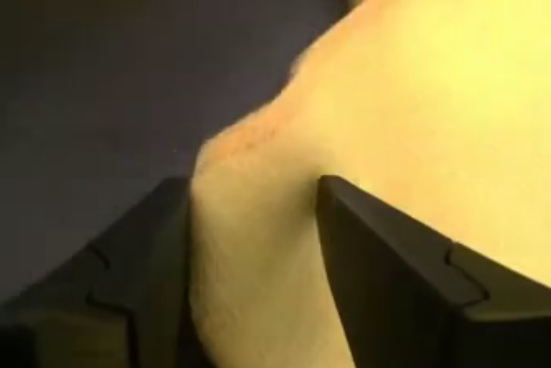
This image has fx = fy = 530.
**Question:** What offset, measured in the gripper's frame, separates the fingertips from the cloth at (x=506, y=95), in metres? No need to be exact.
**Answer:** right: 0.08, up: 0.01, forward: 0.05

